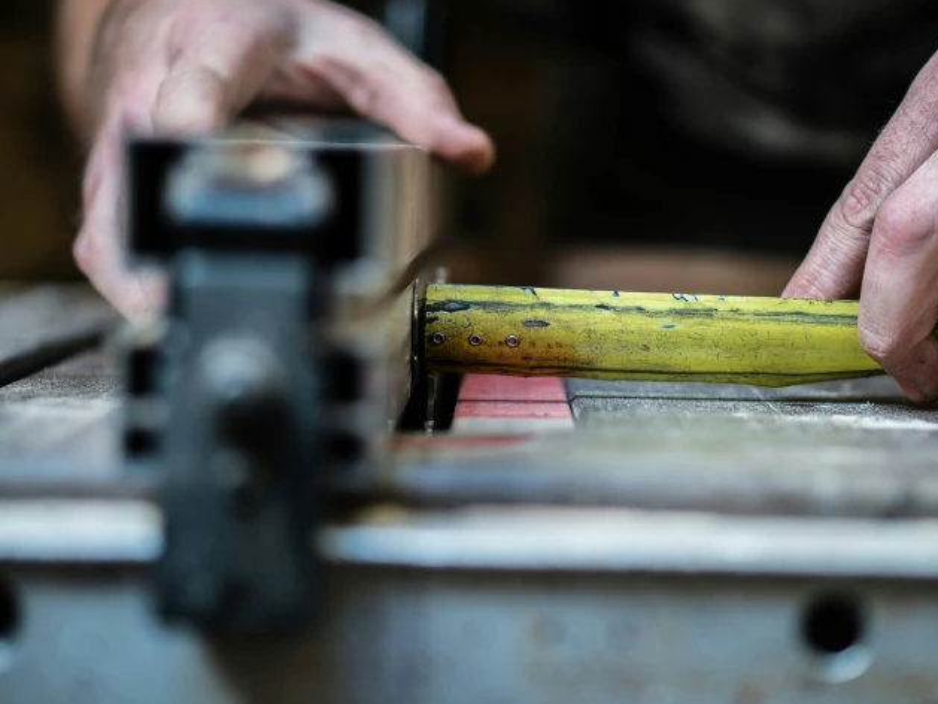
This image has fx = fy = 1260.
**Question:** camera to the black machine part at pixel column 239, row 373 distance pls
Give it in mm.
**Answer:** approximately 330 millimeters

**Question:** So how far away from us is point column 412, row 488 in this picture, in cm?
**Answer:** approximately 37.0 centimeters

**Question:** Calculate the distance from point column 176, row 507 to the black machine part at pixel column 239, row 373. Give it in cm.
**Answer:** approximately 4.2 centimeters

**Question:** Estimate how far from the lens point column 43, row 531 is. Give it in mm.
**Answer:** approximately 351 millimeters

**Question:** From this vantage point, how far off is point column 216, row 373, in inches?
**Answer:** approximately 13.0 inches

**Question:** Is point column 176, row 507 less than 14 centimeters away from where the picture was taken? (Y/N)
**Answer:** N

